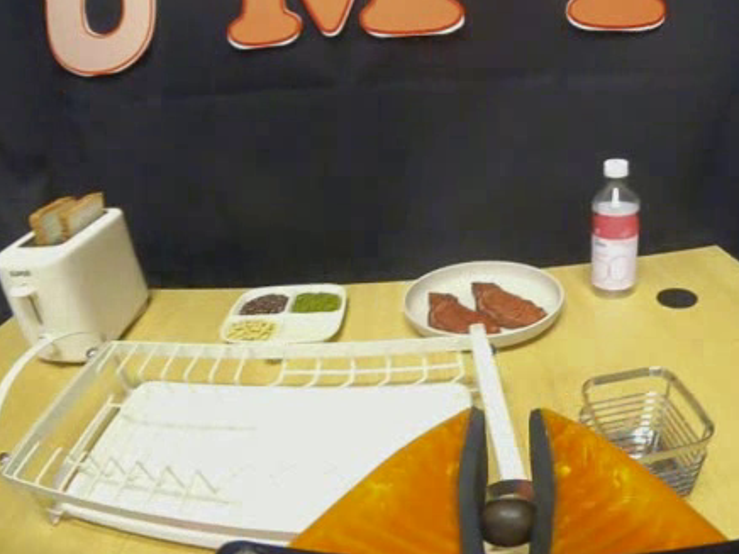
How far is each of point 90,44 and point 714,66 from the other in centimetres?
98.9

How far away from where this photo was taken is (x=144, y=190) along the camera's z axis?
85.3 centimetres

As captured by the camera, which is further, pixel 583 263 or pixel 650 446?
pixel 583 263

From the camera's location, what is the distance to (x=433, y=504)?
99 mm

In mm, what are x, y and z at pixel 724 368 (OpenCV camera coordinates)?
(330, 116, 450)

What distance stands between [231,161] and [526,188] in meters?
0.439

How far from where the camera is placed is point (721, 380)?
0.435 meters

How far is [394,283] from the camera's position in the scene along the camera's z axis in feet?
2.487

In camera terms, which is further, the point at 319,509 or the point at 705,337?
the point at 705,337

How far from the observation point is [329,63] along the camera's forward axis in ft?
2.343

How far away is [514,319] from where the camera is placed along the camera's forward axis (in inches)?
24.27

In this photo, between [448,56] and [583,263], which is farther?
[583,263]

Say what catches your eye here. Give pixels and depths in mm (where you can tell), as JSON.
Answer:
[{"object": "spoon", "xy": [488, 392]}, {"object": "white toaster", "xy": [73, 282], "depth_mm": 594}, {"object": "small divided dish", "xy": [285, 314], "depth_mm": 686}, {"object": "clear bottle", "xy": [614, 226]}, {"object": "white dish rack", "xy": [214, 443], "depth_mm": 484}, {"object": "small wire basket", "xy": [648, 421]}]

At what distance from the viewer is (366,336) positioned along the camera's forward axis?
641mm

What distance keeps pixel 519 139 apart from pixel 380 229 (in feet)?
0.823

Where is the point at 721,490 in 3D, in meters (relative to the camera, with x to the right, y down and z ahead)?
(0.233, 0.191, 0.314)

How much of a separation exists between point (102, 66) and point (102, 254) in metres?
0.374

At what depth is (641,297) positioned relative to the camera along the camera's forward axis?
63.2 cm
